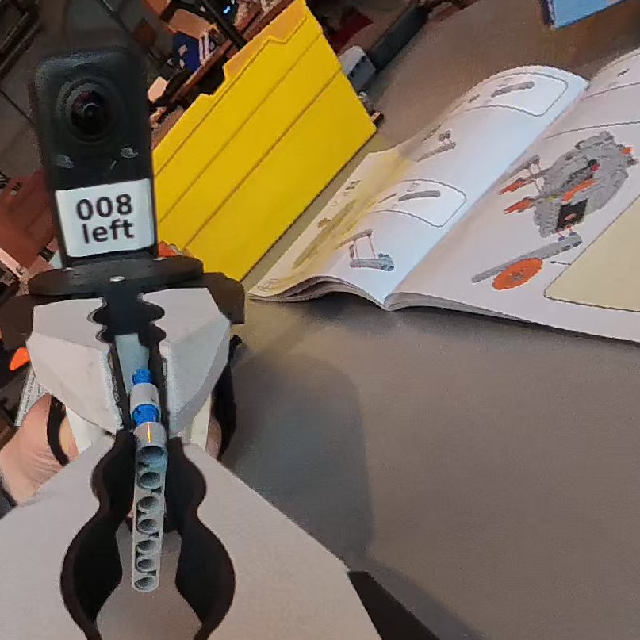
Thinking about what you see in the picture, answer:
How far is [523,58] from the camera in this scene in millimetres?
441

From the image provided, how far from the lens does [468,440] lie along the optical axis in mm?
212

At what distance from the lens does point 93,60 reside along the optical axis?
0.821 feet

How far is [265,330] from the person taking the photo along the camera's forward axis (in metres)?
0.410

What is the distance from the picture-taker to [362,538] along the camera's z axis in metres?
0.205

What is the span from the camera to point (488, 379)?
231mm

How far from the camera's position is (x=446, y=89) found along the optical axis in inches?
19.69
